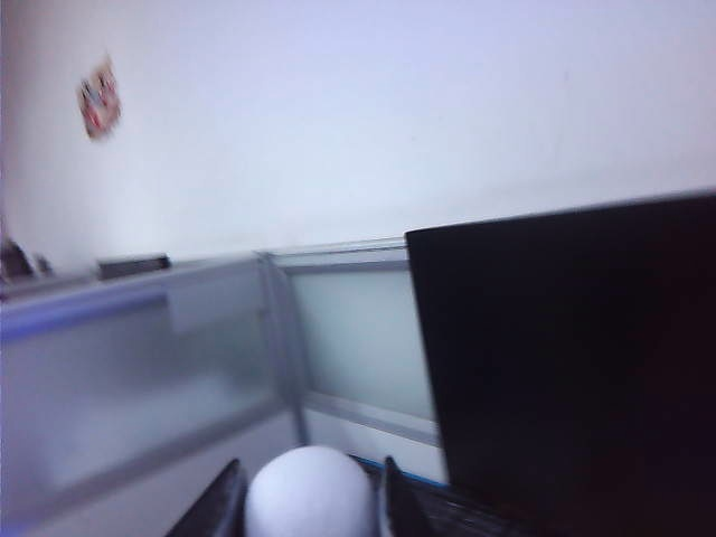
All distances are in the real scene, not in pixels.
Distance, the spot at (248, 43) to the spot at (3, 282)?

About 1517 mm.

How far is the spot at (429, 495) to the spot at (0, 261)?

About 2018 mm.

How distant is the spot at (659, 118) from the spot at (238, 82)?

About 829 mm.

Looking at this photo, what's the depth of the spot at (238, 82)?

About 1075 mm.

What is the distance between the camera and the spot at (3, 282)?

About 1914 mm.

Which is at less depth: the spot at (659, 118) or the spot at (429, 495)?

The spot at (659, 118).

How much distance separates the camera from the spot at (248, 43)?

About 1026 mm.

Which is further into the scene, the spot at (391, 516) or the spot at (0, 261)?

The spot at (0, 261).

